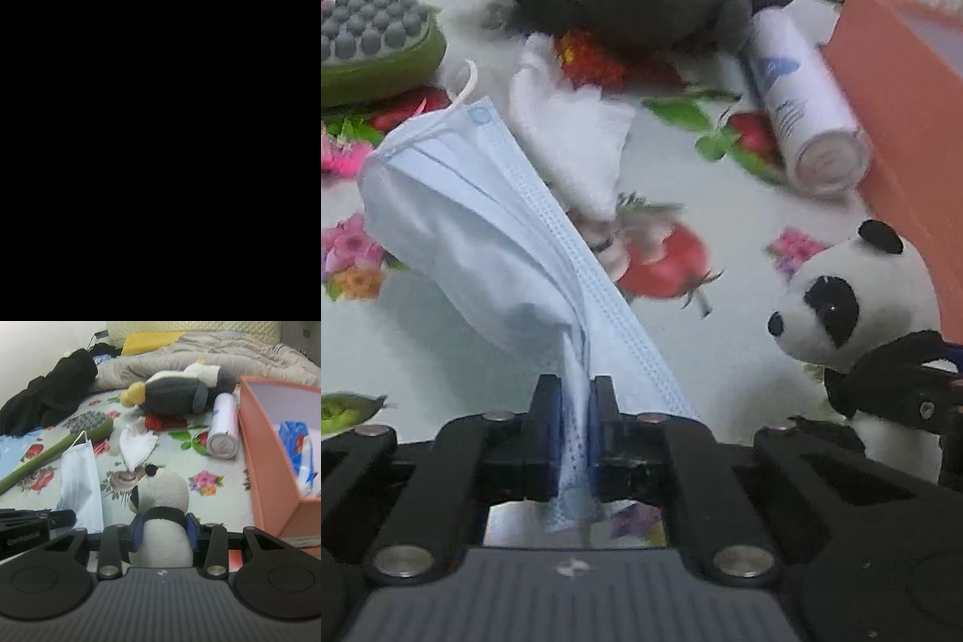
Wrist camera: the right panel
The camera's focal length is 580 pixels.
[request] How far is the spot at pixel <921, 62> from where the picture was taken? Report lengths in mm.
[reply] Close to 326 millimeters.
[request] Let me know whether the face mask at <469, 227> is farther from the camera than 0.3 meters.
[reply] no
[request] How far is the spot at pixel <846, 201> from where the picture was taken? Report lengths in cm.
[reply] It's about 39.1 centimeters away.
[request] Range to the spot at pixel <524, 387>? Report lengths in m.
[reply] The camera is 0.237 meters from the spot at pixel <524, 387>.
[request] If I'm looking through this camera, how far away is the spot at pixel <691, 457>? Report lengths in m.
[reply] Looks like 0.093 meters.
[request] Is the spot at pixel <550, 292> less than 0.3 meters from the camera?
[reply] yes
